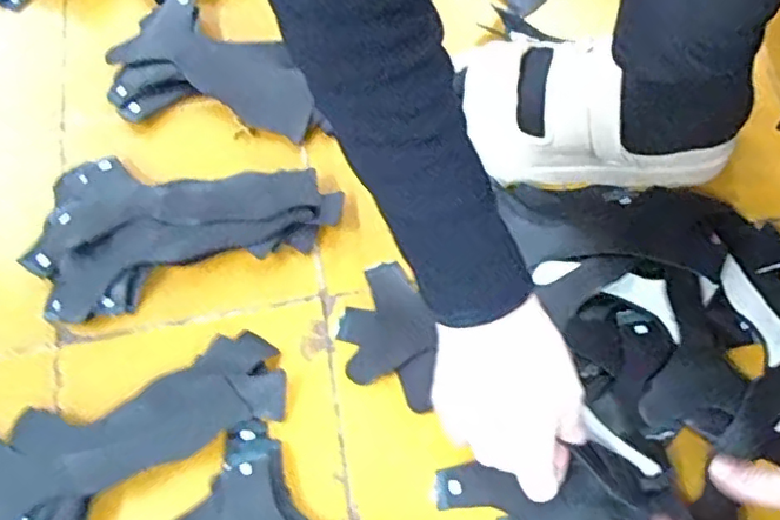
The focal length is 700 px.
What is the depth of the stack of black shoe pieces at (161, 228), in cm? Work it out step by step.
Opposite edges: (23, 267), (309, 169)
Actual size ≈ 23.7 cm
Size in the image = √((309 - 23)² + (267 - 169)²) = 302 px
Distance = focal length × actual size / size in the image = 700 × 23.7 / 302 = 54.9 cm
